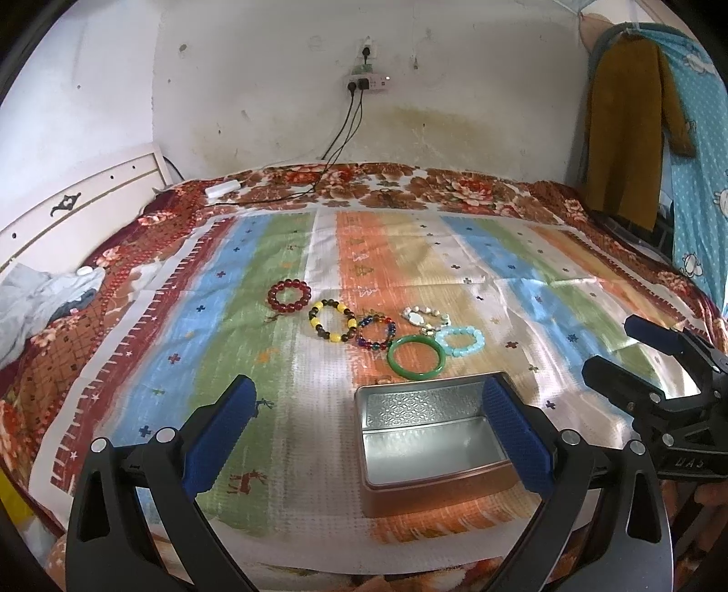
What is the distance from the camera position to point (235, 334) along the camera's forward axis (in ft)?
1.15

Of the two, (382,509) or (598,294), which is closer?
(382,509)

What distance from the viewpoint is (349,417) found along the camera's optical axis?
265mm

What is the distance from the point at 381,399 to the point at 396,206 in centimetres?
75.4

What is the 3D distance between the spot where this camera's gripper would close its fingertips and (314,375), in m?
0.19

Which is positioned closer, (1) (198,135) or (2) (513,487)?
(2) (513,487)

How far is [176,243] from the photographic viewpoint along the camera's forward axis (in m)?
0.59

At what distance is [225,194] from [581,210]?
59.44 inches

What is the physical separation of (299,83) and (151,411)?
3.825ft

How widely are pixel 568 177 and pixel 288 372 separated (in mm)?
1622

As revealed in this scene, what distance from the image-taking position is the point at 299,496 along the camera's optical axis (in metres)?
0.19

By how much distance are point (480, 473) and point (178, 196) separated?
1.18 m

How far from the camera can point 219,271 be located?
0.49m

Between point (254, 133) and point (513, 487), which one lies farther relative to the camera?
point (254, 133)

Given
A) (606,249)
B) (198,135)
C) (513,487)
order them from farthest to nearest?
1. (198,135)
2. (606,249)
3. (513,487)

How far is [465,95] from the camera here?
2.991 ft

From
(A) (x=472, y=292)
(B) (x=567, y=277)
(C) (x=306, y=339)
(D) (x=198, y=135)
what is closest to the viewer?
(C) (x=306, y=339)

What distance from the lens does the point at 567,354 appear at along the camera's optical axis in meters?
0.34

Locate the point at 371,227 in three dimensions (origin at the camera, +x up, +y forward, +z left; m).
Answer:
(0.185, 0.692, -0.007)

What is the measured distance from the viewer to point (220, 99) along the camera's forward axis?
0.82 m

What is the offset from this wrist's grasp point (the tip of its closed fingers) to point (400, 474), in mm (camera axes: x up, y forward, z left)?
(-119, 83, -28)

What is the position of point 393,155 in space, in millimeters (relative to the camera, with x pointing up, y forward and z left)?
(615, 1066, -105)

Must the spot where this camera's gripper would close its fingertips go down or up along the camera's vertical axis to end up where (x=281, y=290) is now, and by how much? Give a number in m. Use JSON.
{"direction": "up", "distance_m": 0.051}

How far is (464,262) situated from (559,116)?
1.20 m

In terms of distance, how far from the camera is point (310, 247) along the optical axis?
59.2cm

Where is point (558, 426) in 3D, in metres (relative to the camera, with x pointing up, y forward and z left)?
(-0.138, 0.234, -0.208)

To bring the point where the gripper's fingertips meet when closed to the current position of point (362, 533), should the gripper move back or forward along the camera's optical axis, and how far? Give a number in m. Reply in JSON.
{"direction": "forward", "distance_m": 0.032}
